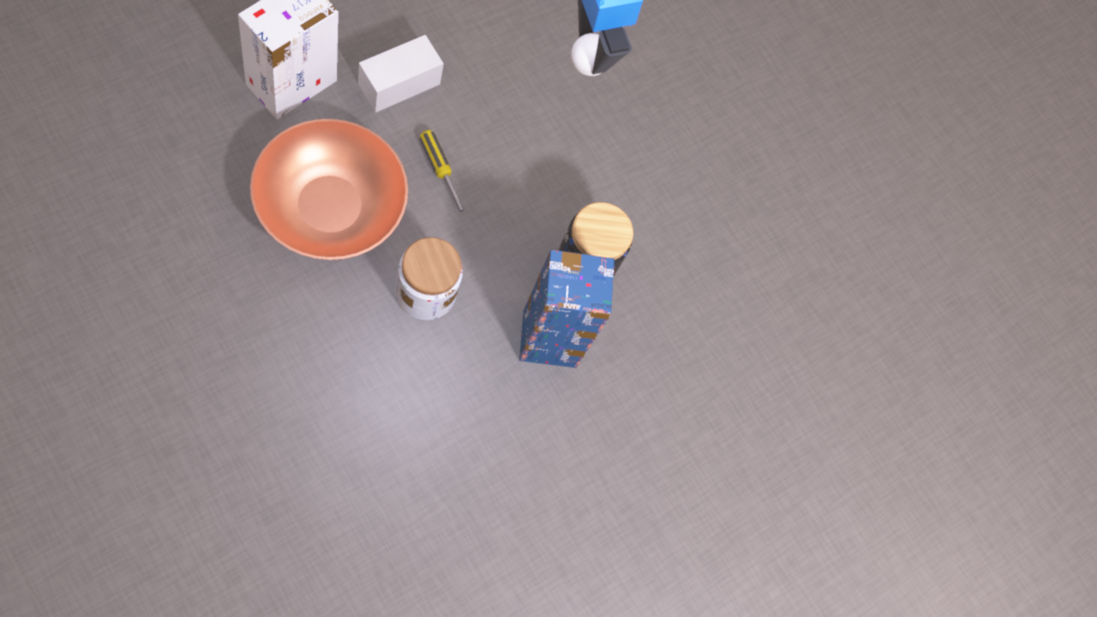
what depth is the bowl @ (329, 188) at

152 centimeters.

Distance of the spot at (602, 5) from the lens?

112 centimeters.

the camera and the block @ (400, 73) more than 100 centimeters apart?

Yes.

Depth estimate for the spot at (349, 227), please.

151 centimeters.

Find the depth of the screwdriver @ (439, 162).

154 centimeters.

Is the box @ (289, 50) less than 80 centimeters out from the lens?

No.

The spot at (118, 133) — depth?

150 centimeters.

